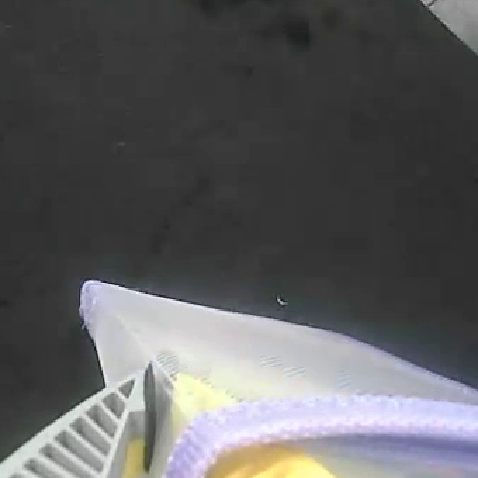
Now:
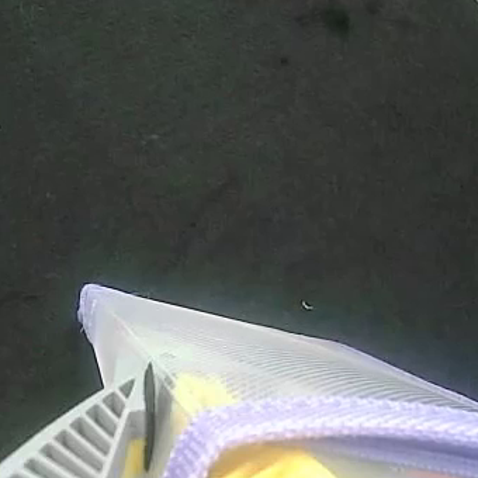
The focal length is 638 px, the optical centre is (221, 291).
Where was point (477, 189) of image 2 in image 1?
[443, 185]
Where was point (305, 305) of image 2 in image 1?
[280, 301]
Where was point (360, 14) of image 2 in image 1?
[321, 27]
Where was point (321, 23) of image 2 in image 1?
[283, 35]
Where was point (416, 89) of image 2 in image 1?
[379, 94]
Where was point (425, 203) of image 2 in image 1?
[394, 200]
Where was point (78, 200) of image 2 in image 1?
[50, 206]
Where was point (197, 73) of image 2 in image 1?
[165, 84]
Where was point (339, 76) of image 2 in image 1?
[304, 84]
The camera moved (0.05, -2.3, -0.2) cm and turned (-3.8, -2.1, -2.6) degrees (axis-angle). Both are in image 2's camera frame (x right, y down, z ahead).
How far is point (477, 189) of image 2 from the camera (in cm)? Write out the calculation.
Same point in image 1: (443, 185)
Lens distortion: small
Without the rotation = (443, 185) rotated by (3.8, 2.1, 2.6) degrees = (478, 150)
Disparity in y = 150 − 189 = -39 px
Pixels from centre = 150 − 291 = -141 px
Depth = (focal length × move down − pixels from centre × move ahead) / disparity = (638 × (-2.3) − (-141) × (-0.2)) / (-39) = (-1467.4 − 28.2) / (-39) = -1495.6 / (-39) = 38.3 cm
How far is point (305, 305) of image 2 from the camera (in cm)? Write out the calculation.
Same point in image 1: (280, 301)
Lens distortion: small
Without the rotation = (280, 301) rotated by (3.8, 2.1, 2.6) degrees = (304, 262)
Disparity in y = 262 − 305 = -43 px
Pixels from centre = 262 − 291 = -29 px
Depth = (focal length × move down − pixels from centre × move ahead) / disparity = (638 × (-2.3) − (-29) × (-0.2)) / (-43) = (-1467.4 − 5.8) / (-43) = -1473.2 / (-43) = 34.3 cm
